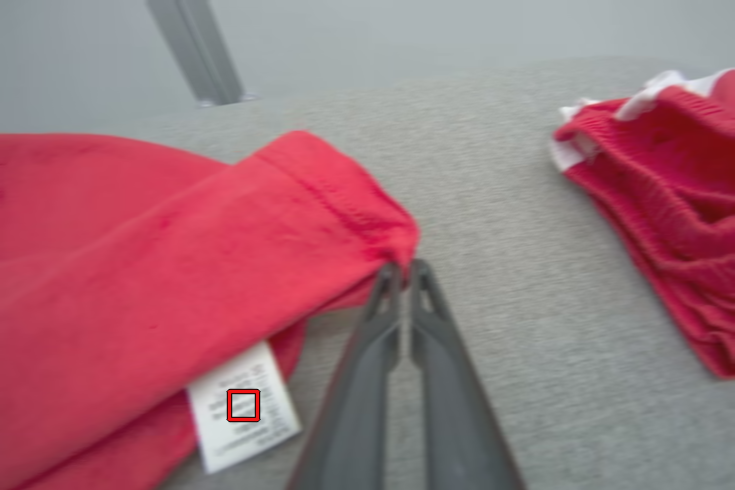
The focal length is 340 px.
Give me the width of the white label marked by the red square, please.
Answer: About 2.6 centimetres.
